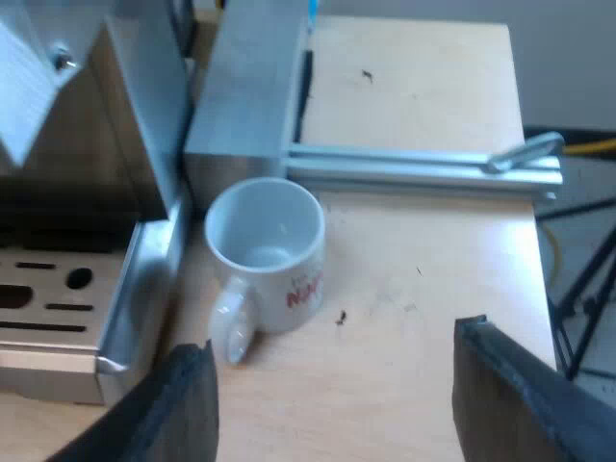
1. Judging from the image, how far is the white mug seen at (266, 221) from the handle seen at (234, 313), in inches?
It's about 3.6 in.
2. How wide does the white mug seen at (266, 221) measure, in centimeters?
It's about 7.4 cm across.
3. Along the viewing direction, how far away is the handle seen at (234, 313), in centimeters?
It's 37.7 cm away.
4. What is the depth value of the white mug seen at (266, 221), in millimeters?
It's 444 mm away.
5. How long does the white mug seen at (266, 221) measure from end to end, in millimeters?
It measures roughly 117 mm.
